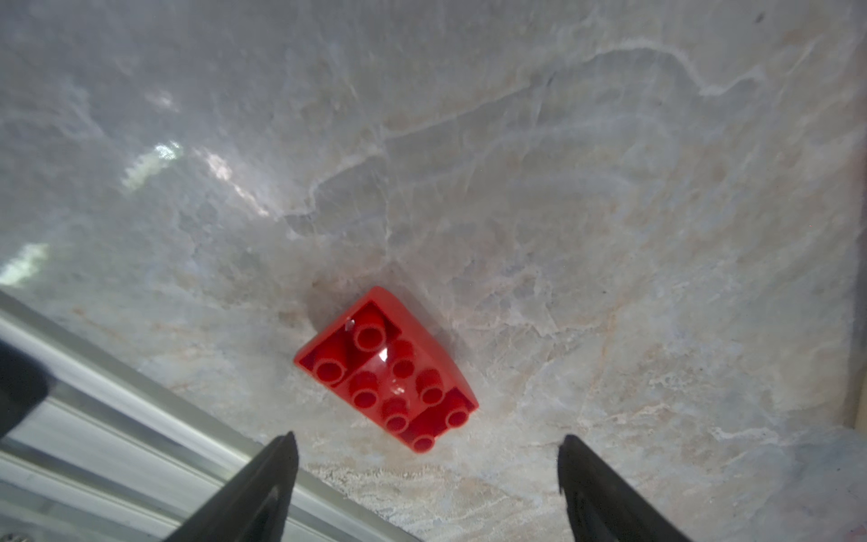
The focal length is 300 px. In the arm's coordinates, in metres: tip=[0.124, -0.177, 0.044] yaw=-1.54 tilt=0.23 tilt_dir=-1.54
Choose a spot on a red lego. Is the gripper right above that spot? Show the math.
Red lego: pixel (375, 356)
Spot straight below the gripper: (413, 408)
Gap right in the picture ≈ -0.012 m
Gap up in the picture ≈ 0.023 m
Picture right, in the arm's axes = (cos(yaw), sin(yaw)) = (cos(-1.54), sin(-1.54)) = (0.031, -1.000)
Picture up, in the arm's axes = (-sin(yaw), cos(yaw)) = (1.000, 0.031)
Move = gap right × picture right + gap up × picture up = -0.012 × (0.031, -1.000) + 0.023 × (1.000, 0.031) = (0.023, 0.013) m
Goal = tip + move = (0.124, -0.177) + (0.023, 0.013) = (0.147, -0.164) m
Distance to move = √(0.023² + 0.013²) = 0.026 m
Lined up (within 0.02 m)? 0.026 ≥ 0.02, so no
